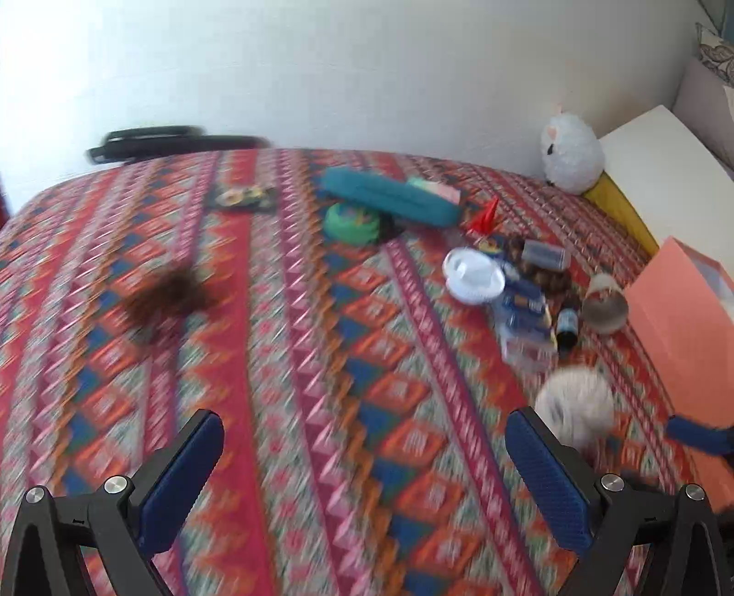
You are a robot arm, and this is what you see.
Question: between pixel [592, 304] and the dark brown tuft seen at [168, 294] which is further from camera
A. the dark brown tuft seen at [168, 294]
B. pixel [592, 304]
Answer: B

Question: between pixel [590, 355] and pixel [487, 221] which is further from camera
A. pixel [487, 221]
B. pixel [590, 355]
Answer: A

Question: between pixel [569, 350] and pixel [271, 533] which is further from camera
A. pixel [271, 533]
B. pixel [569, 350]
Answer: B

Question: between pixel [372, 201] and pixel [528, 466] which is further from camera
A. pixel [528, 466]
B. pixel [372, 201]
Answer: B

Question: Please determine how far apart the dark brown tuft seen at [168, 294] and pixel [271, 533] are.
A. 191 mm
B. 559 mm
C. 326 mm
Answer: A

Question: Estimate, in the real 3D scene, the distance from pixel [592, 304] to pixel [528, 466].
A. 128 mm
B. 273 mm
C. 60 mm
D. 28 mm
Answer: B

